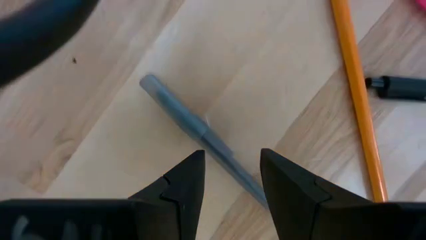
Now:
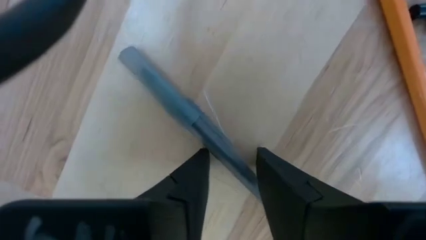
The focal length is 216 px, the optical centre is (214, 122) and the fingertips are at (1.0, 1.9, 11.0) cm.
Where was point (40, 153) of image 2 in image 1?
[45, 148]
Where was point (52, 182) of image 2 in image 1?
[50, 177]
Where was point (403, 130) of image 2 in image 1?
[355, 168]
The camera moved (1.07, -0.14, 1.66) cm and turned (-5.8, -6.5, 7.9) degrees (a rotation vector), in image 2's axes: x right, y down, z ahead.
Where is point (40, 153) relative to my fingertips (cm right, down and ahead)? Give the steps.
Match in image 1: (45, 148)
Lens distortion: small
Corrected for the turn = (45, 148) rotated by (5.8, 6.5, -7.9) degrees = (86, 144)
Disparity in x = 86 - 40 = 46 px
Pixels from centre = 86 - 214 = -128 px
Depth = (focal length * move right - pixels from centre * move ahead) / disparity = (216 * 1.07 - (-128) * 1.66) / 46 = (231.12 - (-212.48)) / 46 = 443.6 / 46 = 9.6 cm
Right of the camera = (x - centre x) * depth / focal length = (40 - 214) * 9.6 / 216 = -7.7 cm
Down from the camera = (y - centre y) * depth / focal length = (153 - 122) * 9.6 / 216 = 1.4 cm
From the fingertips = (right, down, depth) - fingertips = (-7.7, 1.4, 9.6) - (1.0, 1.9, 11.0) = (-8.7, -0.5, -1.4) cm
Between the fingers? no
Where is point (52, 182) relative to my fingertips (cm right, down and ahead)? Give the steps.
Match in image 1: (50, 177)
Lens distortion: small
Corrected for the turn = (50, 177) rotated by (5.8, 6.5, -7.9) degrees = (95, 169)
Disparity in x = 95 - 52 = 43 px
Pixels from centre = 95 - 214 = -119 px
Depth = (focal length * move right - pixels from centre * move ahead) / disparity = (216 * 1.07 - (-119) * 1.66) / 43 = (231.12 - (-197.54)) / 43 = 428.66 / 43 = 10.0 cm
Right of the camera = (x - centre x) * depth / focal length = (52 - 214) * 10.0 / 216 = -7.5 cm
Down from the camera = (y - centre y) * depth / focal length = (182 - 122) * 10.0 / 216 = 2.8 cm
From the fingertips = (right, down, depth) - fingertips = (-7.5, 2.8, 10.0) - (1.0, 1.9, 11.0) = (-8.5, 0.9, -1.0) cm
Between the fingers? no
